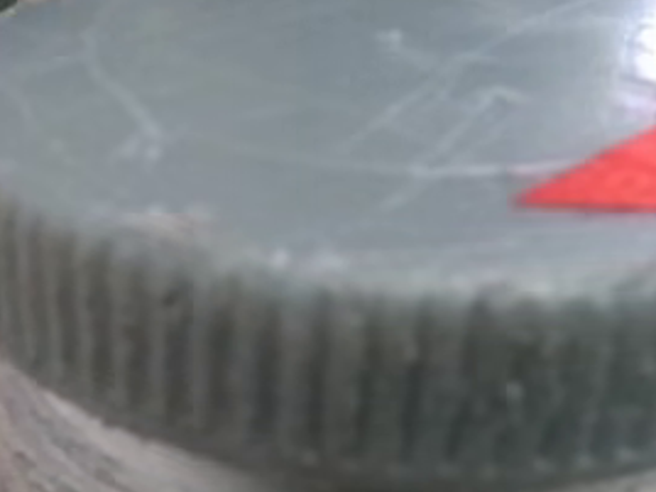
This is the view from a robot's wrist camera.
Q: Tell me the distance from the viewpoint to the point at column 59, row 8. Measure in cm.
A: about 6.8 cm
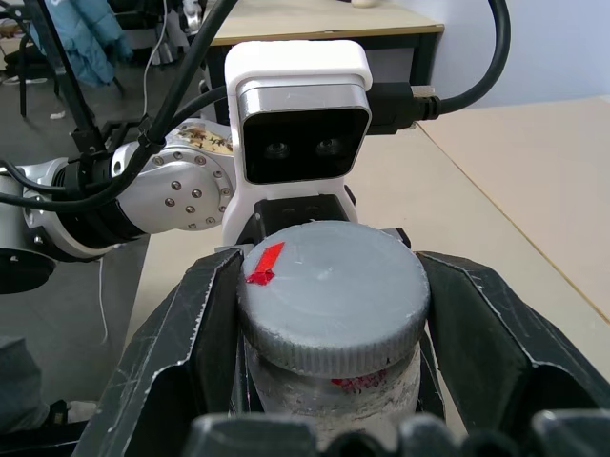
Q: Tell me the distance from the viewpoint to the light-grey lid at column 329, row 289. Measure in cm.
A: about 9.1 cm
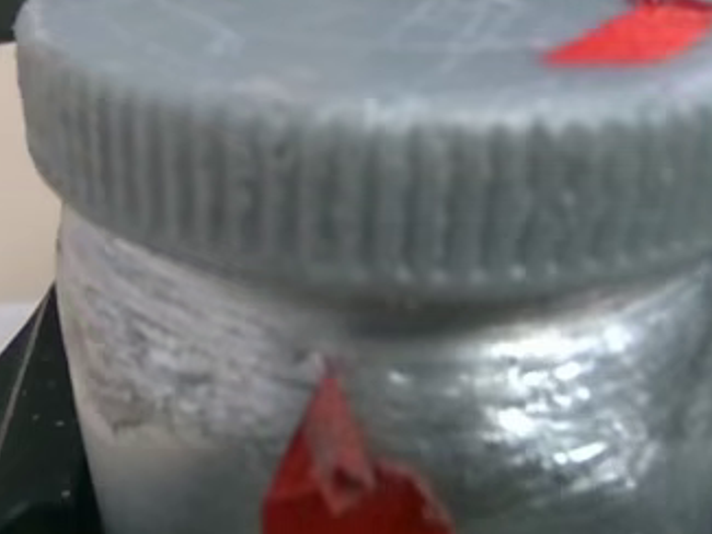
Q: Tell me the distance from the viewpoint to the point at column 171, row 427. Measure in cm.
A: about 5.7 cm
